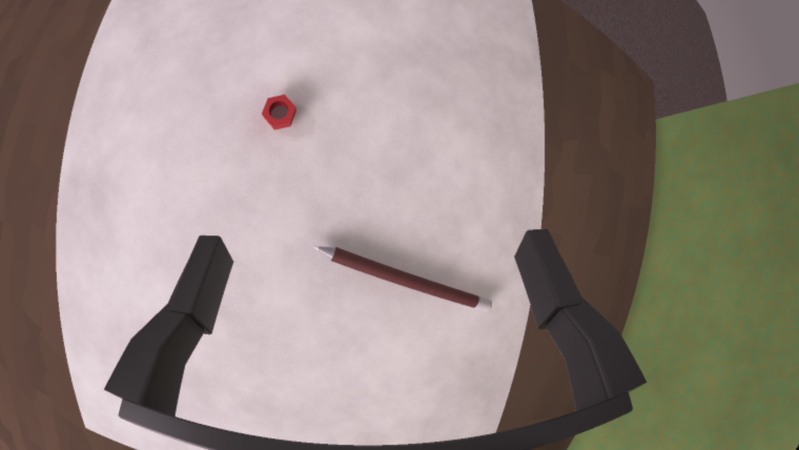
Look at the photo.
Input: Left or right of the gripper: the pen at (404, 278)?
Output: Looks like right.
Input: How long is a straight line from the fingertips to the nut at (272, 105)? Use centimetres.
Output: 12.8 cm.
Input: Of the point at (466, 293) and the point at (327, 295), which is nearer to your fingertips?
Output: That's the point at (327, 295).
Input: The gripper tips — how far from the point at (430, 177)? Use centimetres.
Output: roughly 11.6 cm
